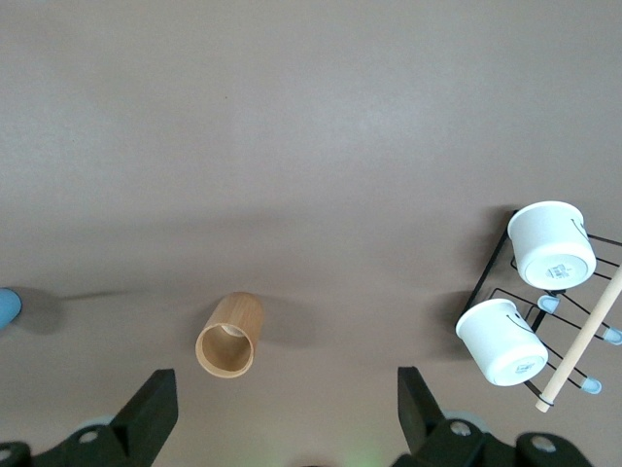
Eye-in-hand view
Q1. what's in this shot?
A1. A plain light surface with a wooden cup lying on its side, two white cups on a black wire rack at the right, a bit of a blue object at the left edge, and dark gripper fingers at the bottom.

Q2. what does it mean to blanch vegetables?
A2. Boil briefly, then cool in ice water

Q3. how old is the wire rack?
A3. Can't tell its age from a photo.

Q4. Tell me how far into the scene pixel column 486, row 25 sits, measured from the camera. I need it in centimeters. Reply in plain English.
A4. I'd say 54.3 centimetres.

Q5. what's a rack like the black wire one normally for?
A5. Holding or drying cups and dishes

